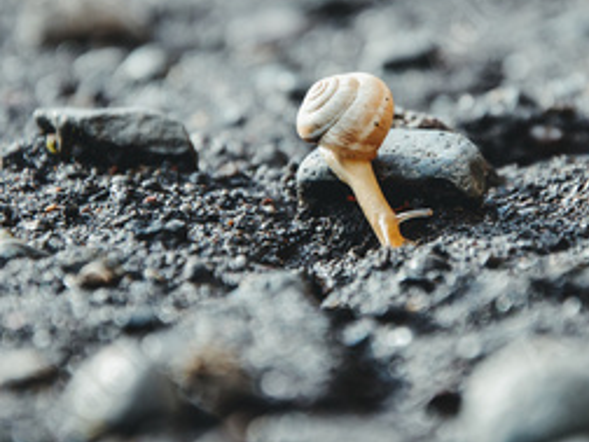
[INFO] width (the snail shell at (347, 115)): 0.5 in
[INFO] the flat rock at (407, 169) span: 0.9 in
